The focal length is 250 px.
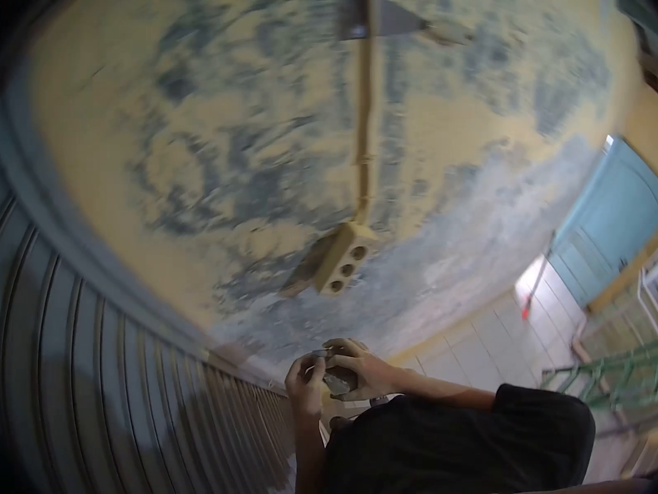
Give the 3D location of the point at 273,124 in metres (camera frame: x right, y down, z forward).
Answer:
(-0.069, -0.149, 0.279)

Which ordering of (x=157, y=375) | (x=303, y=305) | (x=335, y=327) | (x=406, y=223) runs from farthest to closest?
(x=335, y=327)
(x=303, y=305)
(x=406, y=223)
(x=157, y=375)

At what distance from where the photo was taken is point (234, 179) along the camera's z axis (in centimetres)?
31.5

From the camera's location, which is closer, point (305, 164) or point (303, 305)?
point (305, 164)

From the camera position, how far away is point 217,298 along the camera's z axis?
49.0 centimetres

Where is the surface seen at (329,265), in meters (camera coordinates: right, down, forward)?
(0.000, 0.034, 0.474)

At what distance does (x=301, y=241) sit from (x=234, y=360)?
1.941 ft

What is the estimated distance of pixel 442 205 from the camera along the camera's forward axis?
0.546 m

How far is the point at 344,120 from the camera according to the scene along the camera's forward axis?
30.5cm

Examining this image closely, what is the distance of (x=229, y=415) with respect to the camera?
59.2 centimetres

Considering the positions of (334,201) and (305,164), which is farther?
(334,201)

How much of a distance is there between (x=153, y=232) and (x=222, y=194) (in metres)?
0.129

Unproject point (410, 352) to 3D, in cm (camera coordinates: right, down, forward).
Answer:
(63.5, 83.4, 180.5)

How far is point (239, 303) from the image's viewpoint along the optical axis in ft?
1.748

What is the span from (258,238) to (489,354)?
218.6 centimetres

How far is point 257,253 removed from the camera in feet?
1.451

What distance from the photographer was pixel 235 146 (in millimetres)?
282

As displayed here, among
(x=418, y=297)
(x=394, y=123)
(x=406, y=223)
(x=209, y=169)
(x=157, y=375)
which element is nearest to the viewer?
(x=209, y=169)

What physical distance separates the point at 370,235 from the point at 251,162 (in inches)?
9.29

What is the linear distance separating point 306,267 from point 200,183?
0.917 ft

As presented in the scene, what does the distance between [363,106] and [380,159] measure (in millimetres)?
103

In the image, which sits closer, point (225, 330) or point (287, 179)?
point (287, 179)

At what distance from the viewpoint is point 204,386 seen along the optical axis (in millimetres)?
534
